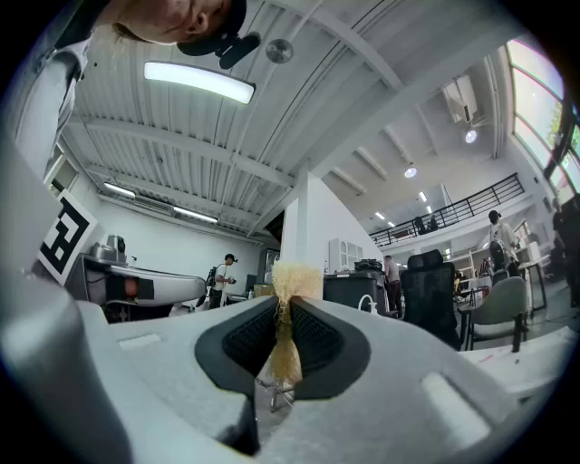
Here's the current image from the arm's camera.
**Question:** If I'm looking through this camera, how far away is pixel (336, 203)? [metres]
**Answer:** 3.520 m

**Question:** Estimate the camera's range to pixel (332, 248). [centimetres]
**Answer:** 272.4 cm

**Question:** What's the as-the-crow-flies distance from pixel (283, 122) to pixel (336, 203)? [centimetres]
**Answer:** 259.6 cm

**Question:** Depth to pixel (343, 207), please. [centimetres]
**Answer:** 366.8 cm

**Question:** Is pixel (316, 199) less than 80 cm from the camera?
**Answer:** No

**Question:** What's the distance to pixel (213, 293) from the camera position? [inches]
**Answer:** 100.9 in

